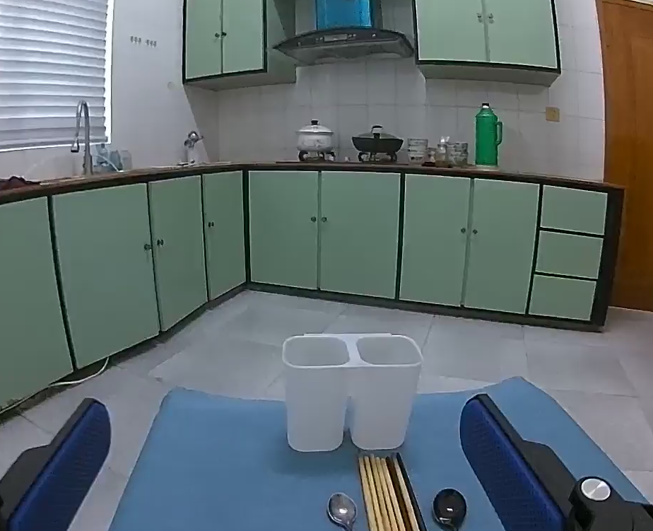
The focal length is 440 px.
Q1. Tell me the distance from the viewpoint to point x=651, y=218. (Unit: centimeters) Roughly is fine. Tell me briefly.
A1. From where the picture was taken, point x=651, y=218 is about 219 cm away.

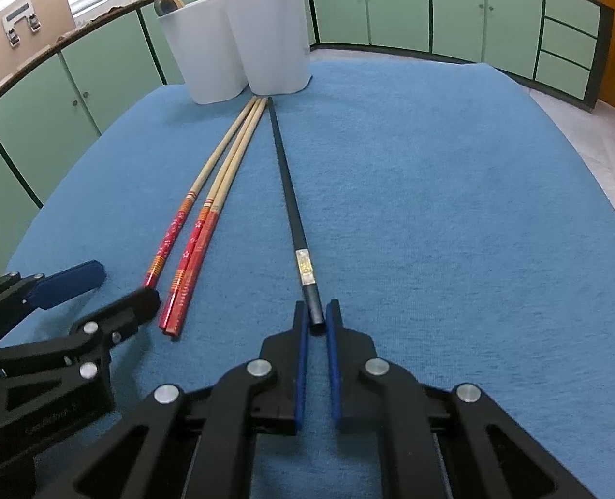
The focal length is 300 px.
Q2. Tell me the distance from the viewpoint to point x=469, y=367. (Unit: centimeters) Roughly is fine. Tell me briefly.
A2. From where the picture was taken, point x=469, y=367 is about 10 cm away.

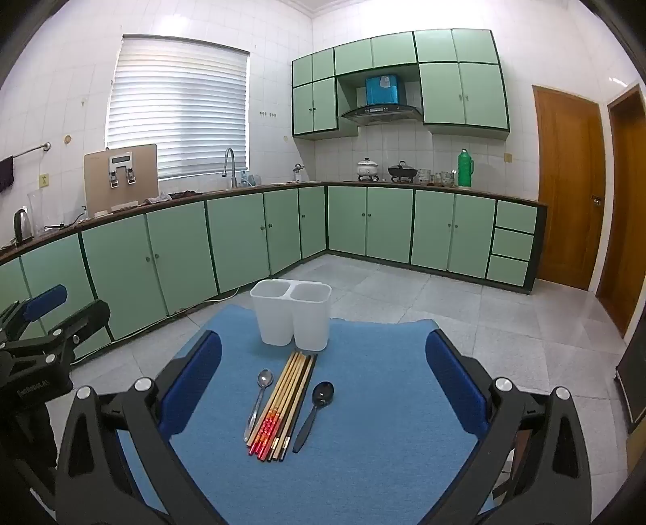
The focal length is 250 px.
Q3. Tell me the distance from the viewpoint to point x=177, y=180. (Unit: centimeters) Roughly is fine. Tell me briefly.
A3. From where the picture was taken, point x=177, y=180 is about 171 cm away.

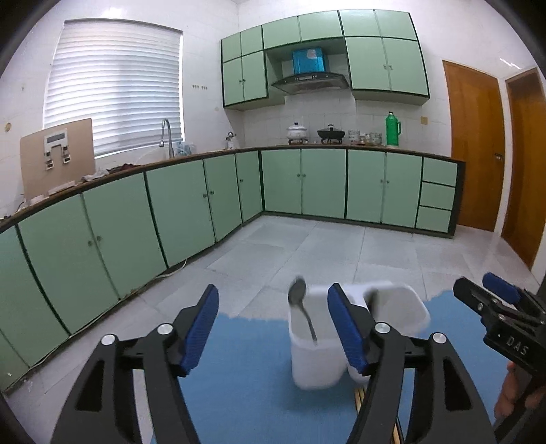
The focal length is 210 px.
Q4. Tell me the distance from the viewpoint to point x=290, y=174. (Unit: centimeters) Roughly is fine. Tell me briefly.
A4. From where the picture was taken, point x=290, y=174 is about 209 cm away.

